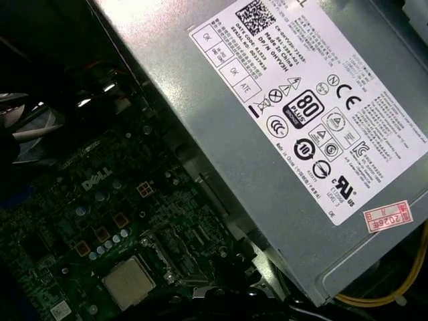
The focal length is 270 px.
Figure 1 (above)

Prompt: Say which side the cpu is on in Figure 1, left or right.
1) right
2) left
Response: 2

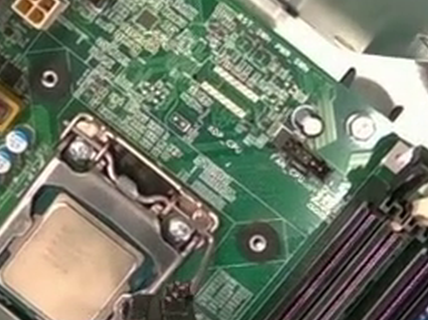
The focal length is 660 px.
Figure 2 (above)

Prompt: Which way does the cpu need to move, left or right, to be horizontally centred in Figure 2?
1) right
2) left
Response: 1

